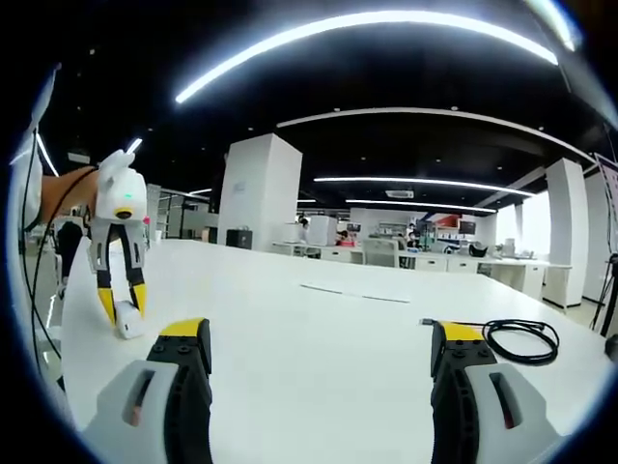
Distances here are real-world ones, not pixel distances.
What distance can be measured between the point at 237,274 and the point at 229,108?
3.09 meters

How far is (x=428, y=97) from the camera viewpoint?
6.439 feet

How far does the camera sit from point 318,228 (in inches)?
109.90

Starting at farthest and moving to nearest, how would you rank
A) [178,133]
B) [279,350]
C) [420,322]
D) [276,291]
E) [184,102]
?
[178,133] > [184,102] > [276,291] > [420,322] > [279,350]

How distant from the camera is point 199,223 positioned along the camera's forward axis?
568.7 centimetres

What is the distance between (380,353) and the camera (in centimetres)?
22.6

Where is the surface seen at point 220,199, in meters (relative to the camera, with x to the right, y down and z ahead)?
(-2.035, -0.750, 3.752)

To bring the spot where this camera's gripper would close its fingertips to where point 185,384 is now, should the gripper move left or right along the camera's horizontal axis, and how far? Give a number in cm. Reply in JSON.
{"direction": "left", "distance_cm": 6.0}

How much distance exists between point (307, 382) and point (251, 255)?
3.405ft

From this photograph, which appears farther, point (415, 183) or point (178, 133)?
point (415, 183)

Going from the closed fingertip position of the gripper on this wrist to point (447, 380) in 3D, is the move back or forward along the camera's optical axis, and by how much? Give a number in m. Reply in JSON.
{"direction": "back", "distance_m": 0.072}

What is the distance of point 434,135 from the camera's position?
283.5cm

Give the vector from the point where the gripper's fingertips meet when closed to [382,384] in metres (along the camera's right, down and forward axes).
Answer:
(0.052, 0.096, 0.034)

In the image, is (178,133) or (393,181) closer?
(178,133)

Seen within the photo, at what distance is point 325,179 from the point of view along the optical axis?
535.0 cm

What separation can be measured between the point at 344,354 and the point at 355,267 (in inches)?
31.81

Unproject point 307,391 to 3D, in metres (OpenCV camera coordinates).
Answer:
(-0.012, 0.146, 0.150)

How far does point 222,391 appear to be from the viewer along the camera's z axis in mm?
127

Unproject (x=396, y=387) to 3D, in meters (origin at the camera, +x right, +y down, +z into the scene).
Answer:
(0.077, 0.152, 0.154)

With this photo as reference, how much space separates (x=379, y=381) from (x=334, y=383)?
0.158 feet

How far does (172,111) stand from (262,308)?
12.356ft

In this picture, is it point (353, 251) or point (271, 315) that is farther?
point (353, 251)

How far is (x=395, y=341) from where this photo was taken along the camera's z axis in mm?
257

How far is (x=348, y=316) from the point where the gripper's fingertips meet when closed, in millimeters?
252

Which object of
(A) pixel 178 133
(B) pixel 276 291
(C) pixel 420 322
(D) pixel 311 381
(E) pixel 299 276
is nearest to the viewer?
(D) pixel 311 381

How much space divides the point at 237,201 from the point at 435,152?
3942 mm

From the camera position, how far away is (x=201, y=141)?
3.42 m
